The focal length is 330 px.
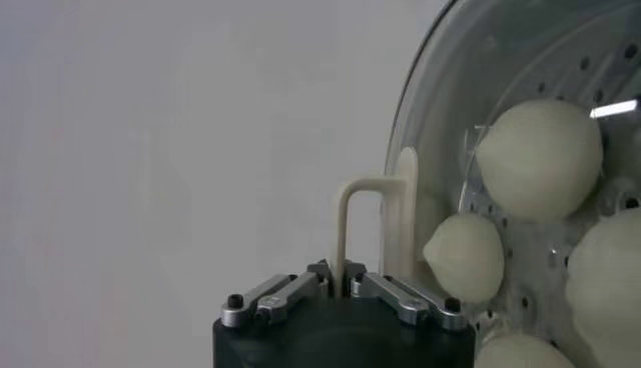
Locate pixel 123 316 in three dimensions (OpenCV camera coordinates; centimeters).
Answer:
(-32.5, 21.5, 53.4)

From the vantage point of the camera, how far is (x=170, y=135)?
0.529 meters

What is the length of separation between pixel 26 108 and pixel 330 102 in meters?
0.481

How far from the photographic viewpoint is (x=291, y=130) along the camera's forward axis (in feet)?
1.798

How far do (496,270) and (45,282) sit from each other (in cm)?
65.5

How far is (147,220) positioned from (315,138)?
12.13 inches

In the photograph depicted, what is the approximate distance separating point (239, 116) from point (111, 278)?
1.111ft

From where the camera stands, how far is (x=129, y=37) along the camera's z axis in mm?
511

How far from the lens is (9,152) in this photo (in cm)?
51.6

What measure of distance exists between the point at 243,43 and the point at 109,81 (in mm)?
220

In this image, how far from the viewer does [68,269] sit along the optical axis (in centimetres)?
53.2

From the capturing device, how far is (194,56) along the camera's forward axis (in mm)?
519

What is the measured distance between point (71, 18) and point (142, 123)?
0.191 metres

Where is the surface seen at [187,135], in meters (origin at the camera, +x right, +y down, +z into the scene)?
(-0.218, -0.081, 0.534)

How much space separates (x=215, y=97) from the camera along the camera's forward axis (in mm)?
531

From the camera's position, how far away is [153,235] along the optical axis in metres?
0.539

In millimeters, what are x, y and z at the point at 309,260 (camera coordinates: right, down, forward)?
(-20, 125, 550)

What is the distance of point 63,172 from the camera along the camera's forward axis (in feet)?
1.719
